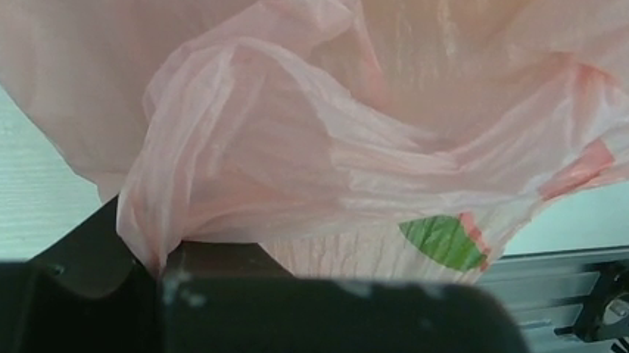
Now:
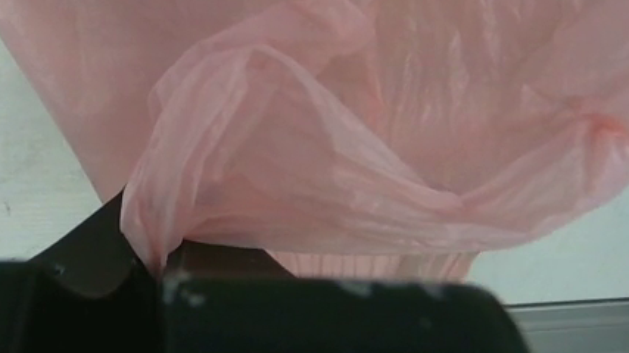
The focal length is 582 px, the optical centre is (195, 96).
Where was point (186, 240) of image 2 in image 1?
on the gripper
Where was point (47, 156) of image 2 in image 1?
out of view
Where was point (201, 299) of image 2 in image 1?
on the gripper
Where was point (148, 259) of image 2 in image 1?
on the gripper
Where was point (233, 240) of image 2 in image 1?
on the gripper
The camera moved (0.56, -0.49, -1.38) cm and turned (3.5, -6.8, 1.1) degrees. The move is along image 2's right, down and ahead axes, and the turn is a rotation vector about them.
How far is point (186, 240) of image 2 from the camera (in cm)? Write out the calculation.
Same point in image 1: it moves with the camera, so can't triangulate
Estimated depth ≈ 8.9 cm
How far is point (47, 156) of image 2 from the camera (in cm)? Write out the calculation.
Same point in image 1: out of view, so can't triangulate
Estimated depth ≈ 24.3 cm
